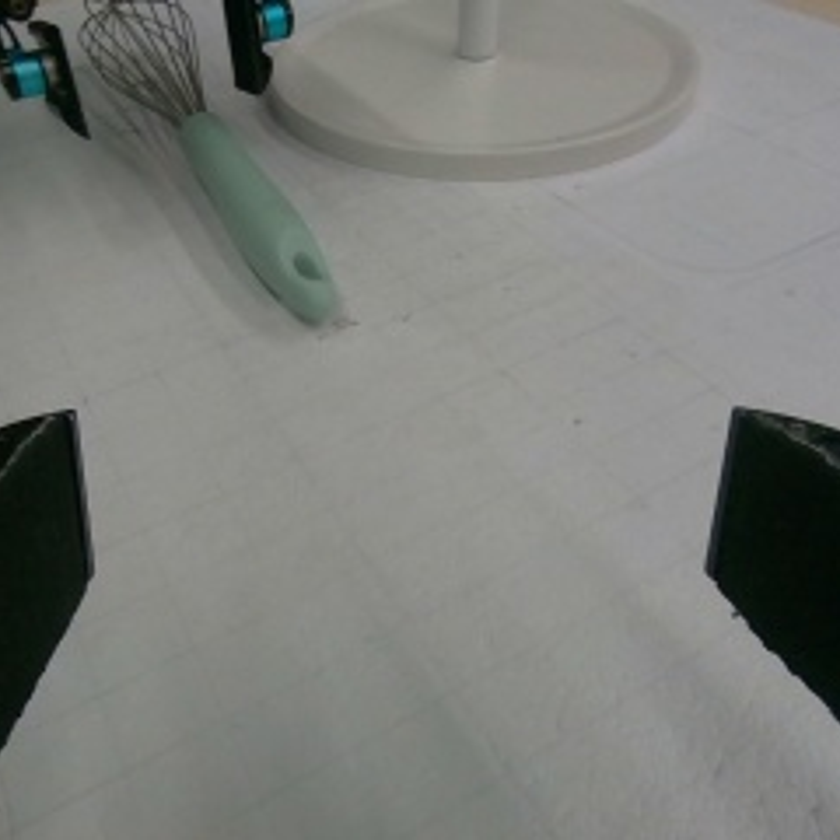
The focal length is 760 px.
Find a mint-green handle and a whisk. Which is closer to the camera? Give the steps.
Mint-green handle: pixel (274, 239), depth ≈ 26.2 cm
Whisk: pixel (134, 40), depth ≈ 45.5 cm
Comparison: 26.2 < 45.5
Closer to the camera: mint-green handle
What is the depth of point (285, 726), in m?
0.166
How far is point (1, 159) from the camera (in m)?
0.363
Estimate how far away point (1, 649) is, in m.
0.076
